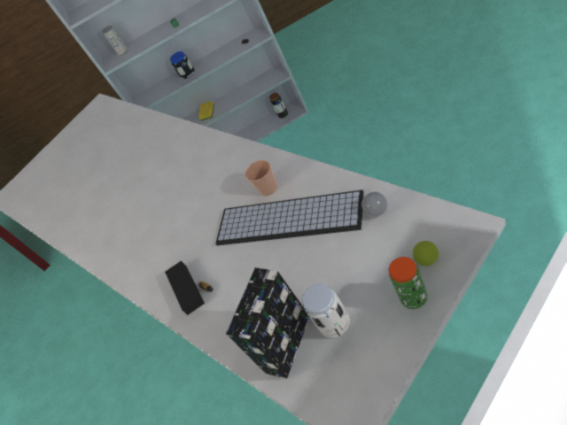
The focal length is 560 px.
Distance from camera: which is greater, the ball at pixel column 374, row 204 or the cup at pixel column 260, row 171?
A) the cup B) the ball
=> A
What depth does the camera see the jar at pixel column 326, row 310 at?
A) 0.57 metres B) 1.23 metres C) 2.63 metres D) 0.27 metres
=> B
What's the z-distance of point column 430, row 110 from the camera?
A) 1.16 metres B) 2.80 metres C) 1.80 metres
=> B
